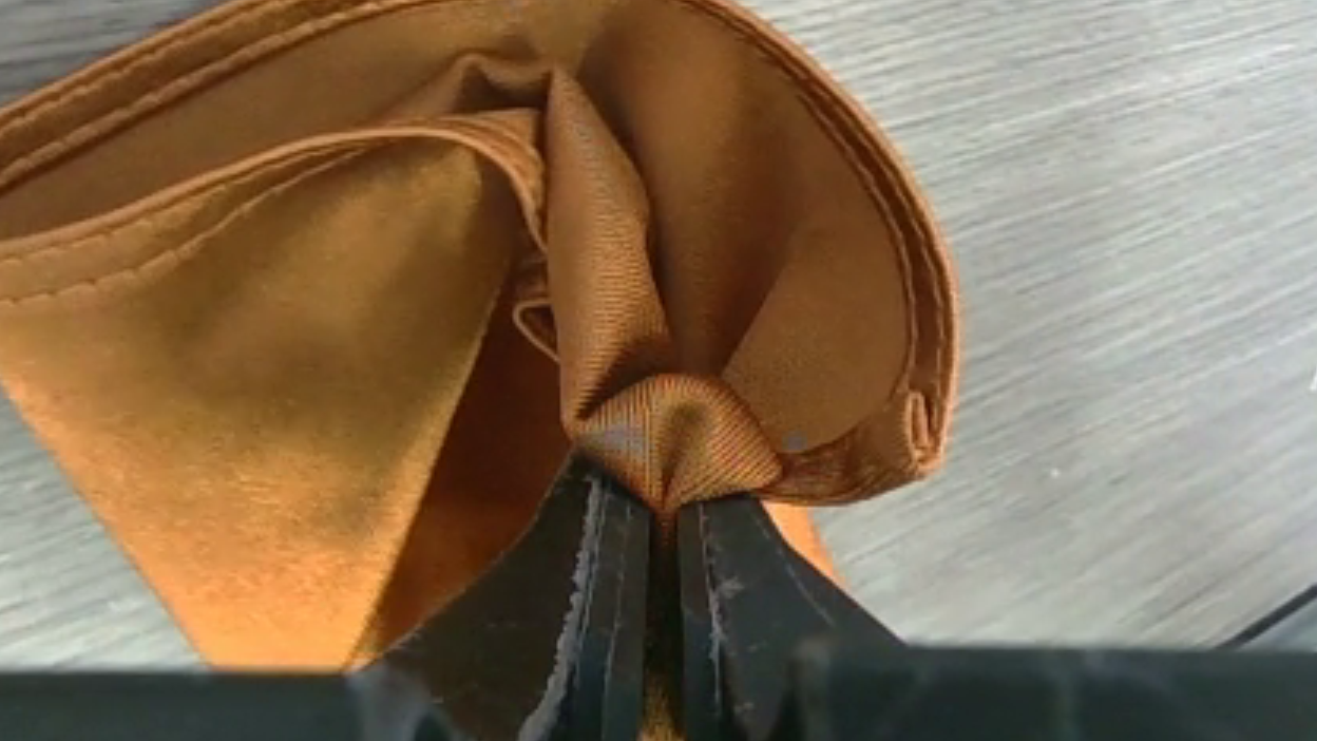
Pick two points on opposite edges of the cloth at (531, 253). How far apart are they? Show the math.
Real size ≈ 9.3 cm
Opposite edges: (26, 418), (881, 139)
Size in the image = √((881 - 26)² + (418 - 139)²) = 899 px
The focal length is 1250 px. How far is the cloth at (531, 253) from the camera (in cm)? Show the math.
Distance = focal length × real size / size in the image = 1250 × 9.3 / 899 = 12.9 cm
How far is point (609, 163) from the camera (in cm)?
13.6
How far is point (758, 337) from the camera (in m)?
0.133
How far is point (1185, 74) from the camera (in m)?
0.248
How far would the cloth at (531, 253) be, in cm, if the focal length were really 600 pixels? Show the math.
Distance = focal length × real size / size in the image = 600 × 9.3 / 899 = 6.2 cm
